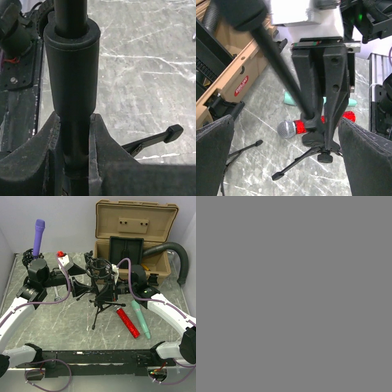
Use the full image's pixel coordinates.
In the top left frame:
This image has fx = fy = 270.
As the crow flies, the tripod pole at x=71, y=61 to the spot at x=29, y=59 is 0.460 m.
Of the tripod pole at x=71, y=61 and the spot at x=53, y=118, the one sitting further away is the spot at x=53, y=118.
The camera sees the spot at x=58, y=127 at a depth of 0.115 m.
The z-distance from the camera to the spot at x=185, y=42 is 0.447 m.
